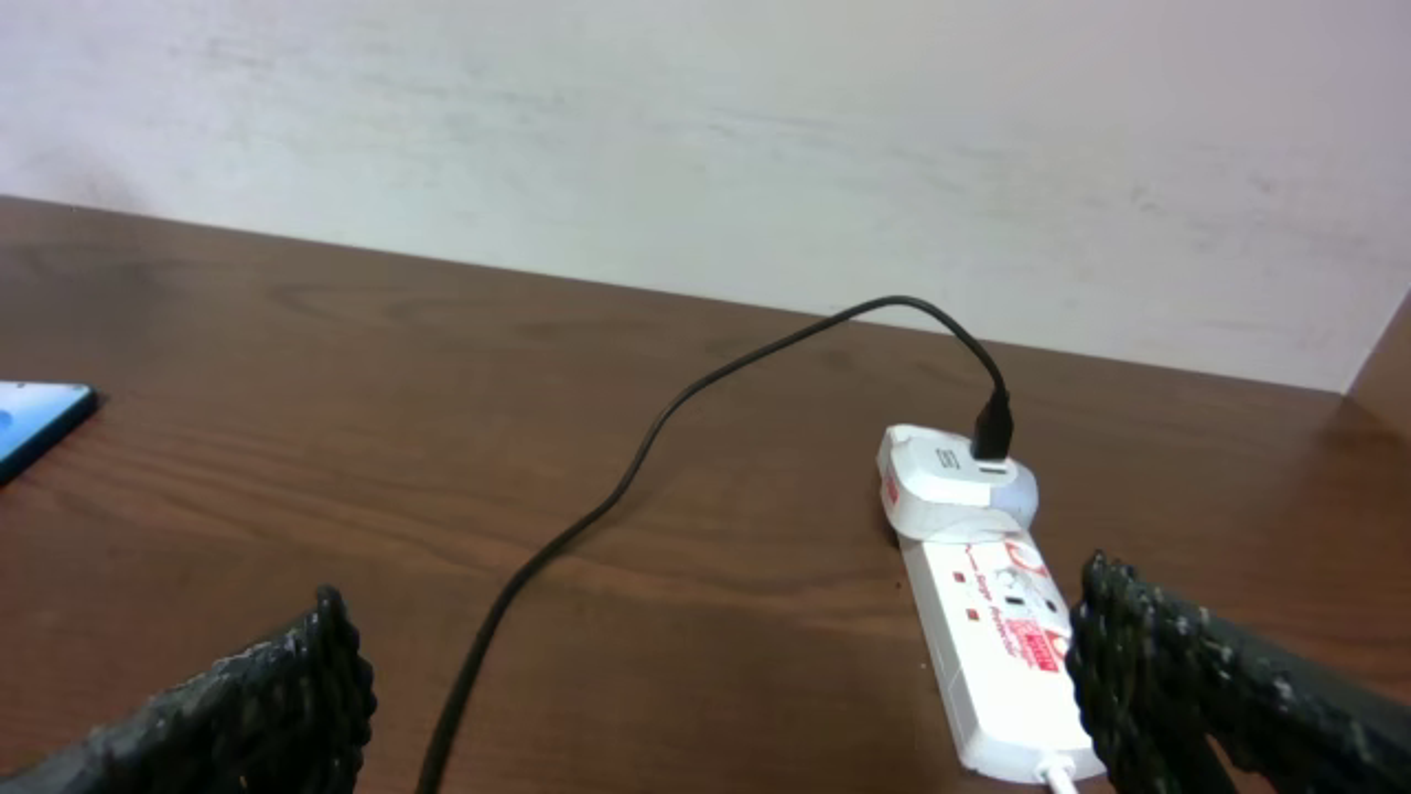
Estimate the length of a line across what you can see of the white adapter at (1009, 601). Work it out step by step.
Physical size: about 6.5 cm
Edge pixels: (923, 622), (1058, 590)
Size in pixels = sqrt((1058 - 923)^2 + (622 - 590)^2) = 139 px
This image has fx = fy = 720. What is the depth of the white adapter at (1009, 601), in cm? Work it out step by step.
Distance from the camera = focal length * physical size / size in pixels = 720 * 6.5 / 139 = 33.7 cm
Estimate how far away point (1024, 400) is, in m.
0.534
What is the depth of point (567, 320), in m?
0.554
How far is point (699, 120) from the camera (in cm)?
55.2
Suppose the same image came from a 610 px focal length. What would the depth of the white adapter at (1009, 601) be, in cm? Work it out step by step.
Distance from the camera = focal length * physical size / size in pixels = 610 * 6.5 / 139 = 28.5 cm
